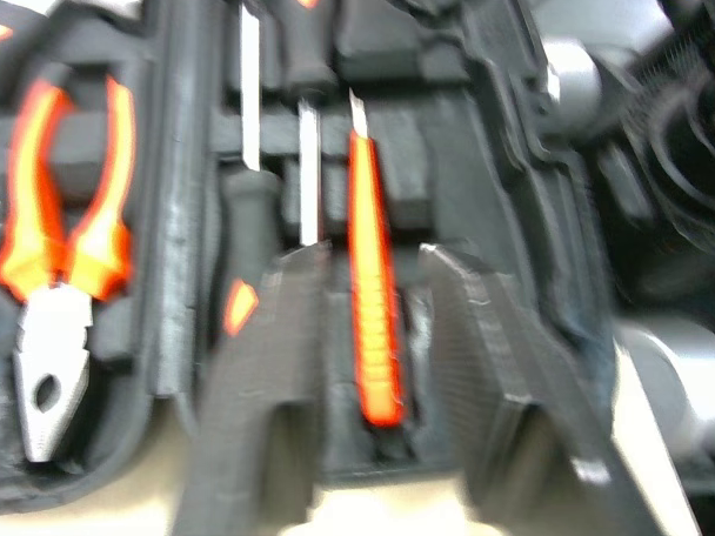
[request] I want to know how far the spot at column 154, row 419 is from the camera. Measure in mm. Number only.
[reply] 159
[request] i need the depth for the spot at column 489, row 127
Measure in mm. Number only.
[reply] 198
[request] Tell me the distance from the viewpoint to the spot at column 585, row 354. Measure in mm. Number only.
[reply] 155
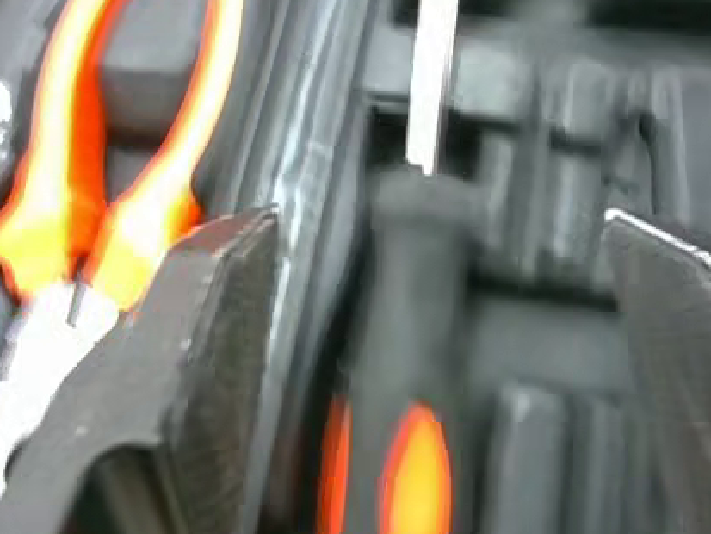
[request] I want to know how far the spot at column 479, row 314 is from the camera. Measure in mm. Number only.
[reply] 138
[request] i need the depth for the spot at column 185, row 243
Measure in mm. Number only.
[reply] 84
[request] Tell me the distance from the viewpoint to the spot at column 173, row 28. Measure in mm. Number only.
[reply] 156
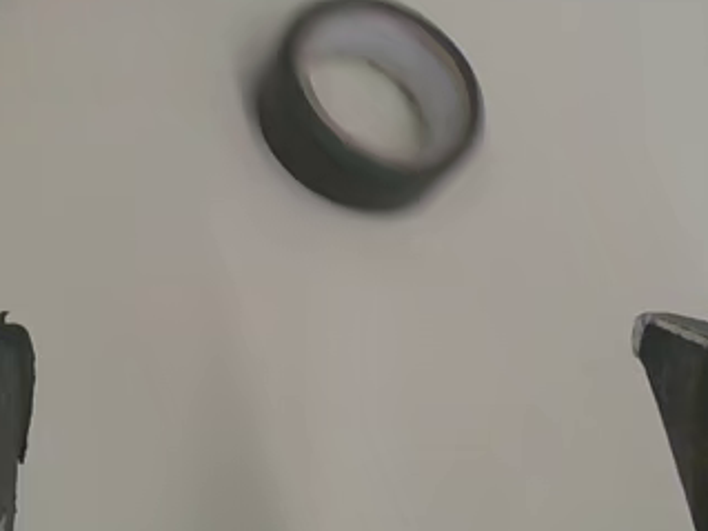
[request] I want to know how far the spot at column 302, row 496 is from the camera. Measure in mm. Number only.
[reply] 159
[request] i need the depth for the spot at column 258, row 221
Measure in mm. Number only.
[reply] 182
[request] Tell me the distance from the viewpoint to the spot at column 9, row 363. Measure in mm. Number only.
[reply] 89
